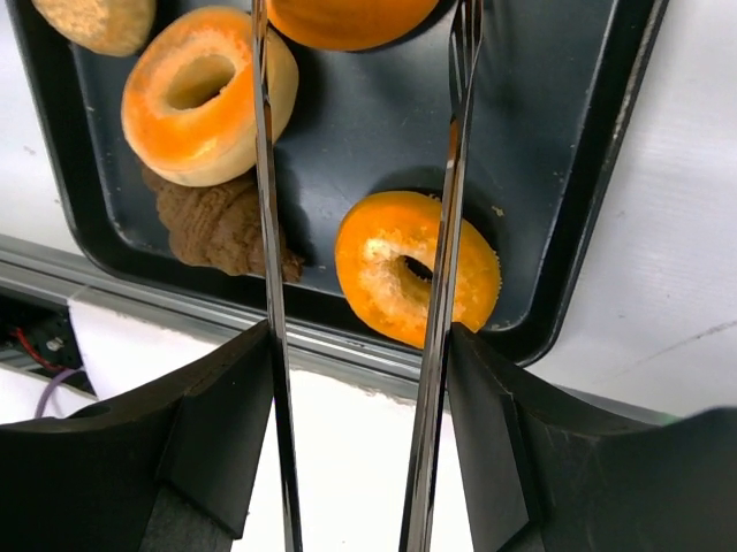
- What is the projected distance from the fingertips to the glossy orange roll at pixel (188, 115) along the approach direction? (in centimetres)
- 12.3 centimetres.
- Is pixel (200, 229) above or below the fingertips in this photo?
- Above.
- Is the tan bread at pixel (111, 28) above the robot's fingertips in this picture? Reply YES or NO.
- YES.
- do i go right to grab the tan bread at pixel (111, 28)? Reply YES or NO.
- NO.
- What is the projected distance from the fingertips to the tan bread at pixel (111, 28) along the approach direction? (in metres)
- 0.165 metres.
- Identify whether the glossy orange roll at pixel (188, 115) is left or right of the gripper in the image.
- Left.
